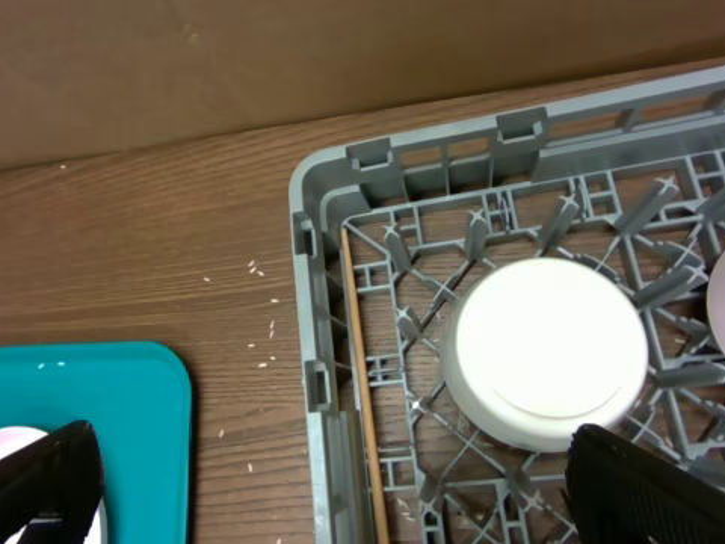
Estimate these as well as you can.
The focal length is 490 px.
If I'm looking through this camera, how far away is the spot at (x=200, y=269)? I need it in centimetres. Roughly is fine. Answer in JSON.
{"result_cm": 43}

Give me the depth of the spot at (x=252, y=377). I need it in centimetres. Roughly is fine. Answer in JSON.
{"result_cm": 40}

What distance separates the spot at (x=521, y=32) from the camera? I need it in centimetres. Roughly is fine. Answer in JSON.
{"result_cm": 36}

